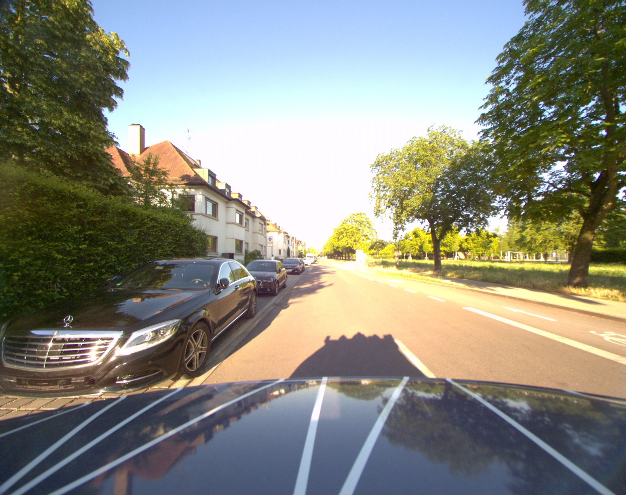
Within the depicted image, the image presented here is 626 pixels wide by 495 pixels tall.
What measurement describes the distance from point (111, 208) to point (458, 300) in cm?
1130

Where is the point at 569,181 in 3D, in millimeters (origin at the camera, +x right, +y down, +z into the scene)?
(9071, -2312, 8086)

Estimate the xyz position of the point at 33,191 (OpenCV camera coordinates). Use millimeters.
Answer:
(-5422, -1068, 5045)

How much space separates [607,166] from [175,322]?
1068cm

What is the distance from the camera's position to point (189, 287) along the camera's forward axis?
18.7ft

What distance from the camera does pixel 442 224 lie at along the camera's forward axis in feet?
59.2

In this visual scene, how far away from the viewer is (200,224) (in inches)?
748

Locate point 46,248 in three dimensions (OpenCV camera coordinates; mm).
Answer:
(-5565, 29, 5382)

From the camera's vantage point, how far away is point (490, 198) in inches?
535

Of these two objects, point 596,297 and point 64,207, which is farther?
point 596,297

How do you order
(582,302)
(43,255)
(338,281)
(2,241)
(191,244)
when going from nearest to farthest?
(2,241)
(43,255)
(582,302)
(191,244)
(338,281)

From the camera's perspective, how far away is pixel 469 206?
15807 mm

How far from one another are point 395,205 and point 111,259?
16575 mm

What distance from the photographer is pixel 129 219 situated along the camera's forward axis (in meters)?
7.84

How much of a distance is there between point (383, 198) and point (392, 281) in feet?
22.9

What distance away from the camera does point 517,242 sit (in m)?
34.9

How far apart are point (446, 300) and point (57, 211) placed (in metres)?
10.9

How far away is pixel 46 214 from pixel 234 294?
165 inches

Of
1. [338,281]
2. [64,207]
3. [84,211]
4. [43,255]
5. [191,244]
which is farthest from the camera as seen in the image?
[338,281]

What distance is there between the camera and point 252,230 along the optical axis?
107ft

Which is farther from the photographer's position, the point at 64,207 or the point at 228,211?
the point at 228,211

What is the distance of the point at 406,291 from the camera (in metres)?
10.6
